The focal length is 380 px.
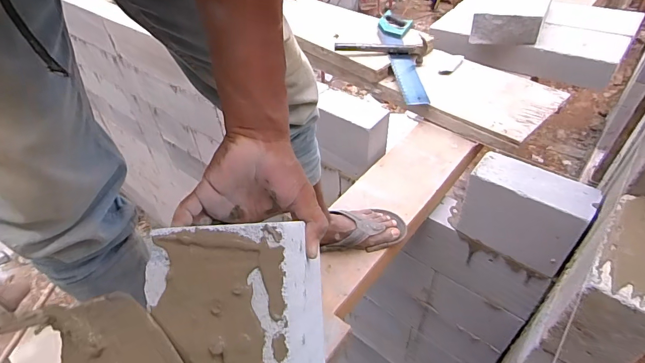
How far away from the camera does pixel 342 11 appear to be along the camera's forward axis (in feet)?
4.476

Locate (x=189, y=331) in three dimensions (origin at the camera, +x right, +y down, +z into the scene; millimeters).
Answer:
(-87, 98, 250)

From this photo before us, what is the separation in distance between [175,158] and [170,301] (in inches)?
73.29

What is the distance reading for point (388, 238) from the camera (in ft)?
2.716

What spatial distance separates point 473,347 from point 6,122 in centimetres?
128.4

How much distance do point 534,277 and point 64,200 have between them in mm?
909

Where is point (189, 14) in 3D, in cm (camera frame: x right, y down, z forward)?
(-14.8, -18.6, 42.8)

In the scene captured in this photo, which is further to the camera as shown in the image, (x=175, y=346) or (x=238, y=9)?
(x=238, y=9)

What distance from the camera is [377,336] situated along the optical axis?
5.098 ft

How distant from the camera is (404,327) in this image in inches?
55.97

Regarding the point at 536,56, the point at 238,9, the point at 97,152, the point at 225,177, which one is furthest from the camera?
the point at 536,56

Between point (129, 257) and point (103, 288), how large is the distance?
4.7cm

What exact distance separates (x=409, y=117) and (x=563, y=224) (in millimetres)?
514

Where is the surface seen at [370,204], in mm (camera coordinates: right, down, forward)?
(116, 55, 927)

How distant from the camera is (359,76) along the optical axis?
125.5 centimetres

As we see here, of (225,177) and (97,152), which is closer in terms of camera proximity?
(225,177)

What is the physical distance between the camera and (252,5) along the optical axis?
0.302 metres

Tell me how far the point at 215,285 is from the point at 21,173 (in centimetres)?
24.5

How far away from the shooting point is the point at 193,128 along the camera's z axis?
1646 millimetres

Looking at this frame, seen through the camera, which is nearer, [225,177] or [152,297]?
[152,297]

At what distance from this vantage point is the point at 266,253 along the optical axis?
249mm

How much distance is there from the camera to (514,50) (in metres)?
1.290

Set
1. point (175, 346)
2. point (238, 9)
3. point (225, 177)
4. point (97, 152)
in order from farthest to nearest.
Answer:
point (97, 152)
point (225, 177)
point (238, 9)
point (175, 346)
